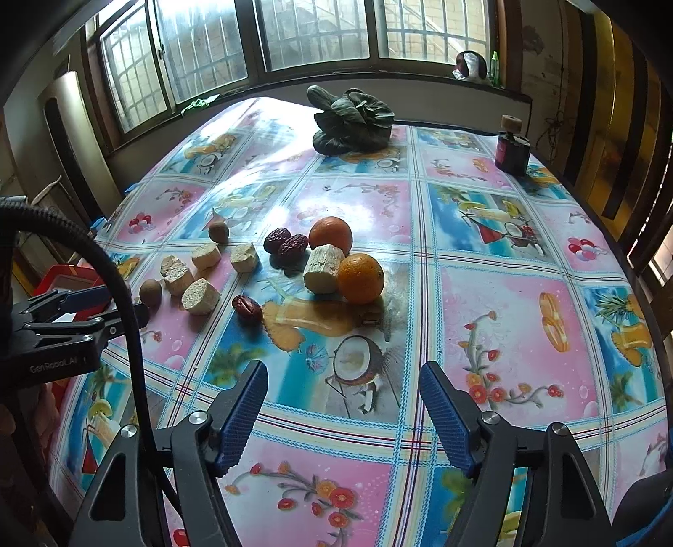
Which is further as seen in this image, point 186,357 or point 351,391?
point 186,357

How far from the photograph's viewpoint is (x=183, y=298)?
7.28 inches

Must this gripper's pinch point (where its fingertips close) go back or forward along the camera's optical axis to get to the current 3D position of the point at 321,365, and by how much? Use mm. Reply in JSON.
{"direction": "forward", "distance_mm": 27}

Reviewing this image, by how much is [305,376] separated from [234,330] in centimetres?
6.6

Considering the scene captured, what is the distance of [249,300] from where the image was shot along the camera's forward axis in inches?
6.95

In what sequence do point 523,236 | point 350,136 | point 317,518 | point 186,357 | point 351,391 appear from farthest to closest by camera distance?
point 350,136 > point 523,236 > point 186,357 > point 351,391 > point 317,518

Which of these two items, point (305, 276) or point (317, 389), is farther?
point (305, 276)

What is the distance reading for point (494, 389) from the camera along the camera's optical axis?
0.427 feet

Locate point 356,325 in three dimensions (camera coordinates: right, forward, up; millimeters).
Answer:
(12, 171, -17)

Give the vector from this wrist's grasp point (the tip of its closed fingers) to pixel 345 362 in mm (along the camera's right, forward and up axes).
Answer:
(3, 26, -2)

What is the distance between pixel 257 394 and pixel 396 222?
196 millimetres

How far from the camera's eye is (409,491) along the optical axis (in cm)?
10.3

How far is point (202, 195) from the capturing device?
33.6 cm

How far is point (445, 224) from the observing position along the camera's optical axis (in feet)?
0.74

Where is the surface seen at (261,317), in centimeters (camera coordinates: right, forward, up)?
(-5.6, 18.2, -1.3)

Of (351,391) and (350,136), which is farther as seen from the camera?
(350,136)

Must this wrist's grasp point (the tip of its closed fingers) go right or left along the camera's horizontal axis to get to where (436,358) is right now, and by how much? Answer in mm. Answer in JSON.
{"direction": "right", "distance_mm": 59}

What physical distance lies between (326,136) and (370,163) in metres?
0.10

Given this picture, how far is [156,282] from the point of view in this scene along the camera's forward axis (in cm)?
20.1

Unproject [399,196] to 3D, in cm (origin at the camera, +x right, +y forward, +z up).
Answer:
(6.7, 26.5, 11.3)

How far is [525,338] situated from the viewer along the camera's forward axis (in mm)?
146

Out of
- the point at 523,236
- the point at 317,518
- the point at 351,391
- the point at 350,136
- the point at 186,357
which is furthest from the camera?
the point at 350,136

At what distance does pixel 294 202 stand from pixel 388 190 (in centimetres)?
10.7

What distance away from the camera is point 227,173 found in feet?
1.18

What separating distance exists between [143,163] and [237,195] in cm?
172.4

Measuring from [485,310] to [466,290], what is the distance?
0.070 feet

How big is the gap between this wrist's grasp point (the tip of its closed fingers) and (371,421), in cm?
3.5
